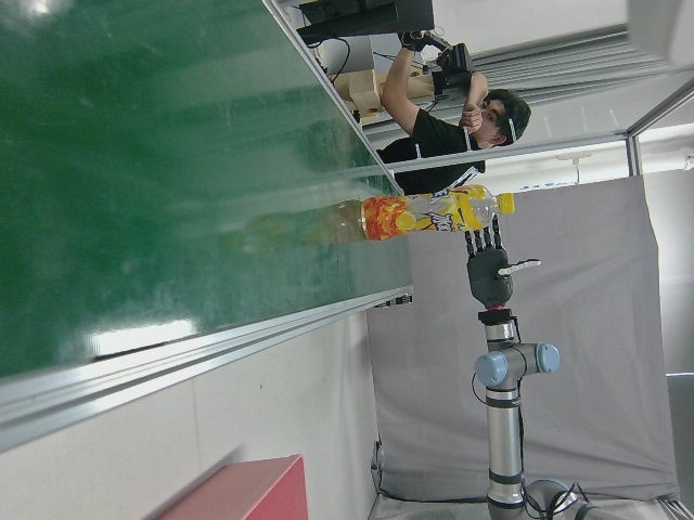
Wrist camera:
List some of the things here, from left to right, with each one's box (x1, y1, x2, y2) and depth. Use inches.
red box: [162, 455, 308, 520], 20.4 in
gray curtain: [368, 177, 679, 502], 61.3 in
gray curtain: [473, 25, 680, 104], 104.6 in

